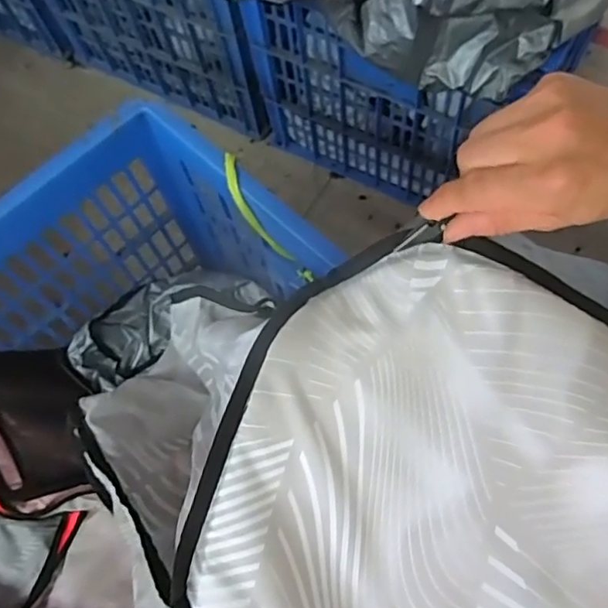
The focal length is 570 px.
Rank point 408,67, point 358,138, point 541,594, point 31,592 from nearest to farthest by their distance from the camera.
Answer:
point 541,594, point 31,592, point 408,67, point 358,138

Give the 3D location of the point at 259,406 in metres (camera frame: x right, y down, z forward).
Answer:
(-0.028, 0.068, 0.368)

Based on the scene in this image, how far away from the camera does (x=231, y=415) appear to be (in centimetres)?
36.8

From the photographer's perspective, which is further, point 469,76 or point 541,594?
point 469,76

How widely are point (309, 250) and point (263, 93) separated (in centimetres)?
76.6

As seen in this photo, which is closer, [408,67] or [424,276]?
[424,276]

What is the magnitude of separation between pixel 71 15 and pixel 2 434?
1086 millimetres

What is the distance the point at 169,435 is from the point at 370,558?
22.8cm

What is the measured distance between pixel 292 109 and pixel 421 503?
1.118 m

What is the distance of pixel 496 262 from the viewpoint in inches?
14.87

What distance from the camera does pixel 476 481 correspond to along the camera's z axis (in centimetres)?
36.7

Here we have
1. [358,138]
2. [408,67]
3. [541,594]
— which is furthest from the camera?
[358,138]

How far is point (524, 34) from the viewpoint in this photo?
0.874 metres

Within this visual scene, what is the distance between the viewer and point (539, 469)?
362mm

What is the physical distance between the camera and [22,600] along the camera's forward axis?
76.1 centimetres

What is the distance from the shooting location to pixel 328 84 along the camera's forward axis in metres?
1.251

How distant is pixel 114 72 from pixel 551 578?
5.180ft

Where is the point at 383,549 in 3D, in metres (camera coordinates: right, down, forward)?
(0.055, 0.169, 0.369)

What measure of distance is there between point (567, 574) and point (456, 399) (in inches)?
5.65

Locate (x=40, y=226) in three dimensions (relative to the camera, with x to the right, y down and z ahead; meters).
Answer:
(-0.337, -0.094, 0.796)

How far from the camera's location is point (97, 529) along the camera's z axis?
0.790m

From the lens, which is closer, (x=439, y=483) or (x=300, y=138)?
(x=439, y=483)

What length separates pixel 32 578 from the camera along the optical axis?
2.501 ft
